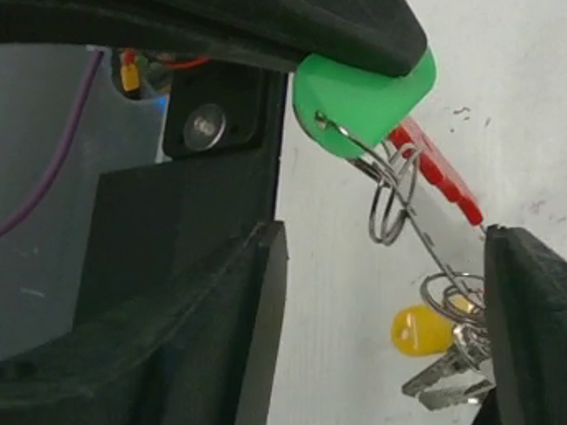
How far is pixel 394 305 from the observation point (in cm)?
34.3

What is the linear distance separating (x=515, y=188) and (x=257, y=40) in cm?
22.5

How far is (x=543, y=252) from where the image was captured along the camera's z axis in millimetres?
125

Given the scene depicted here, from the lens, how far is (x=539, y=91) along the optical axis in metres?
0.33

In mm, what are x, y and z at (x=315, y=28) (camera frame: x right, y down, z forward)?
(6, -33, 129)

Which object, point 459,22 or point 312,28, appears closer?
point 312,28

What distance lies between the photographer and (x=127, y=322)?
10.1cm

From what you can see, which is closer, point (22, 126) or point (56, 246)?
point (56, 246)

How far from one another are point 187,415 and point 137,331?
0.57 inches

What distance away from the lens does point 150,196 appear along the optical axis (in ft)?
1.48

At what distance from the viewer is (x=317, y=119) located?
0.13 meters

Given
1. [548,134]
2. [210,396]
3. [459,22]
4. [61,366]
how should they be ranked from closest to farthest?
[61,366]
[210,396]
[548,134]
[459,22]

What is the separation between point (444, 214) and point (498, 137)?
0.05 meters

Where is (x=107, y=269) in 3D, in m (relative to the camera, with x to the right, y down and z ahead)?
(-0.102, 0.033, 0.453)

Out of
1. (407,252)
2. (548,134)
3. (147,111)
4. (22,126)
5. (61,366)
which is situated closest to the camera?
(61,366)

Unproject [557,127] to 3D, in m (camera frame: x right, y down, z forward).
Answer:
(0.130, -0.040, 0.322)

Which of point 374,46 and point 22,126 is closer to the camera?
point 374,46

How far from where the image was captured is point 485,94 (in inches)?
13.73

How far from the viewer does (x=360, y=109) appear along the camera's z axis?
0.454ft

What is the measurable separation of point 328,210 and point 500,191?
0.307 feet

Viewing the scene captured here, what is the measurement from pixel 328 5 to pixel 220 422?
7.4 centimetres

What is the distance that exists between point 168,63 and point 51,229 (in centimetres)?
13.4

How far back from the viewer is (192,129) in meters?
0.44
